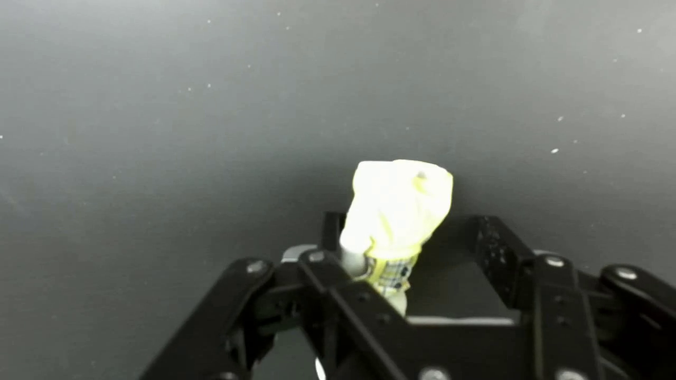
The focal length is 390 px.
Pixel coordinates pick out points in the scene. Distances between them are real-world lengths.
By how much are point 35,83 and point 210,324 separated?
0.150m

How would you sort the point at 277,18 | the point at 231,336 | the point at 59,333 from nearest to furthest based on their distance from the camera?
the point at 231,336 → the point at 277,18 → the point at 59,333

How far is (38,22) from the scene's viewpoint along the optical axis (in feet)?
0.533

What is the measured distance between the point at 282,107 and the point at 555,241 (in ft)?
0.439

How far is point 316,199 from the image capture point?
0.174 m

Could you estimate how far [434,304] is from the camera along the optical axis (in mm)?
183

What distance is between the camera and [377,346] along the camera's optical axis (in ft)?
0.253

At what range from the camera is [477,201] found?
0.170 meters

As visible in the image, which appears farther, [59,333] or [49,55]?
[59,333]

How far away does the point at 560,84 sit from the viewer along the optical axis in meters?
0.157

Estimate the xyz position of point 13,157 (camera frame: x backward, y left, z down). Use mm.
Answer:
(-177, 149, -16)

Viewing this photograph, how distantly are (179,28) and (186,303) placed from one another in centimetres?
12.7

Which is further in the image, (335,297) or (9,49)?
(9,49)

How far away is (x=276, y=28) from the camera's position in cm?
15.8

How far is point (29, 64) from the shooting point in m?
0.167

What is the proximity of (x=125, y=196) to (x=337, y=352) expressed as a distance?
0.130 meters

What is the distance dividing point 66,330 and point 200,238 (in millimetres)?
91

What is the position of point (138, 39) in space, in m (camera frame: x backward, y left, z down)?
(-0.162, 0.084, -0.063)

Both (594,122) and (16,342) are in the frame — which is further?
(16,342)

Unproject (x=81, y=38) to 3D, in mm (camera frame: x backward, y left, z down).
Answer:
(-163, 109, -65)

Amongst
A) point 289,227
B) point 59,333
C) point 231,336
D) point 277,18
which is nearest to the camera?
point 231,336

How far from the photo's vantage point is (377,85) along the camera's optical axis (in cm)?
16.1

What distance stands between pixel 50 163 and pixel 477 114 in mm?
191
